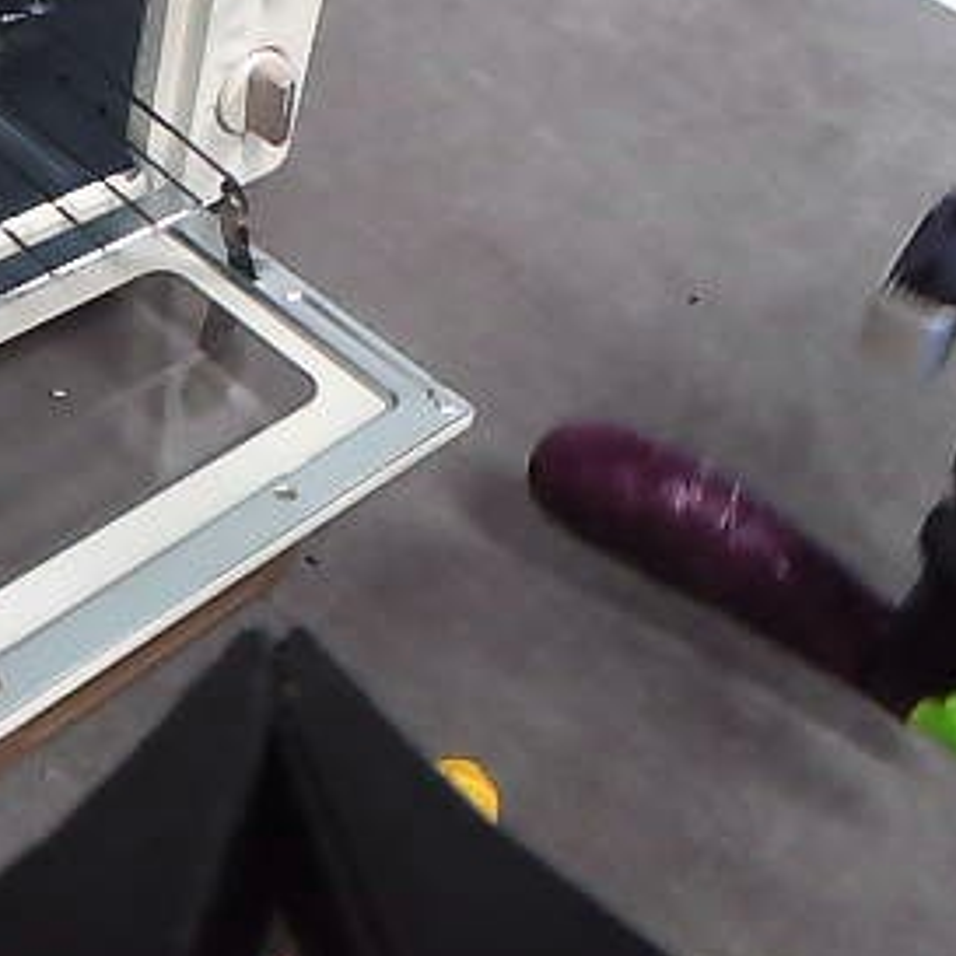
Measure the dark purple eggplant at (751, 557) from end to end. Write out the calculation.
Actual size ~ 13.0 cm
Edge pixels: (541, 445), (884, 629)
Size in pixels = sqrt((884 - 541)**2 + (629 - 445)**2) = 389 px
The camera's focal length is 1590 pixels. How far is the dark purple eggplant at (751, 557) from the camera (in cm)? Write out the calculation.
Depth = focal length * actual size / size in pixels = 1590 * 13.0 / 389 = 53.1 cm
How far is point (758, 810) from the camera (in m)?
0.518
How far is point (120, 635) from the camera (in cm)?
46.8
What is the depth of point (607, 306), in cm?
69.4
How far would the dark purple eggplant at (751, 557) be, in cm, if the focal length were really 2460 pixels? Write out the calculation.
Depth = focal length * actual size / size in pixels = 2460 * 13.0 / 389 = 82.2 cm
